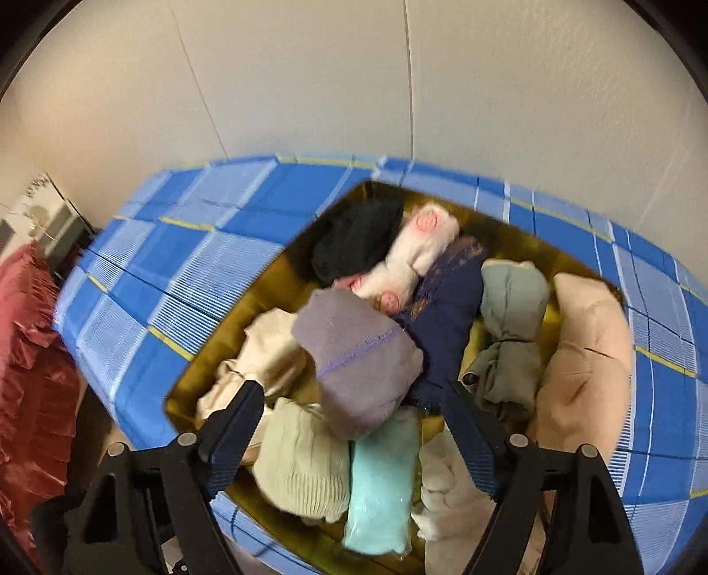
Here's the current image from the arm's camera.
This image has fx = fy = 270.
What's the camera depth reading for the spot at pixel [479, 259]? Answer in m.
around 0.216 m
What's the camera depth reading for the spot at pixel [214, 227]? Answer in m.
around 0.367 m
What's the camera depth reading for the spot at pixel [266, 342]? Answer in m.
around 0.213 m
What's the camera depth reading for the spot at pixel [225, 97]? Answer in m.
around 0.357 m
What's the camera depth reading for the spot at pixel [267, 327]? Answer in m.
around 0.219 m
